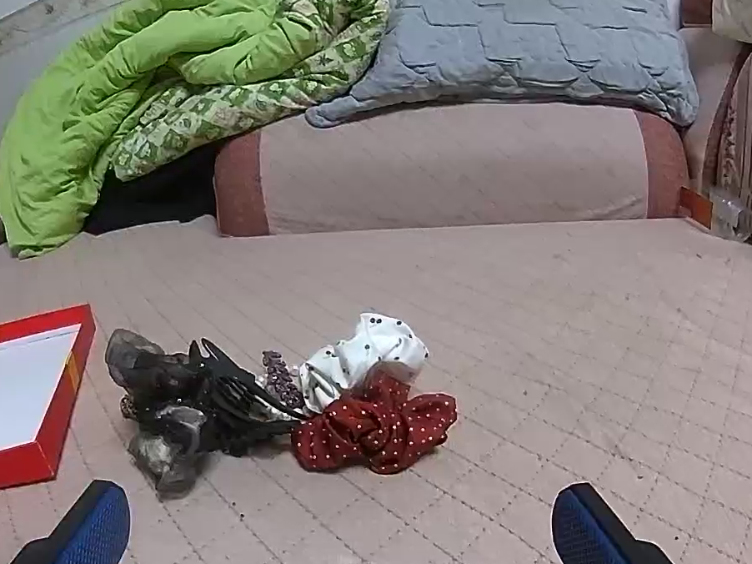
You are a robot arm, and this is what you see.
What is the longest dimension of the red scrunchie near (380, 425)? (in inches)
Somewhere around 3.4 in.
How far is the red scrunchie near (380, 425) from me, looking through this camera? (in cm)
About 29.3 cm.
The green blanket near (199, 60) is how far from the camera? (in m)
Maybe 0.776 m.
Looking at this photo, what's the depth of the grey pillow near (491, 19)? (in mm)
Estimated at 694 mm.
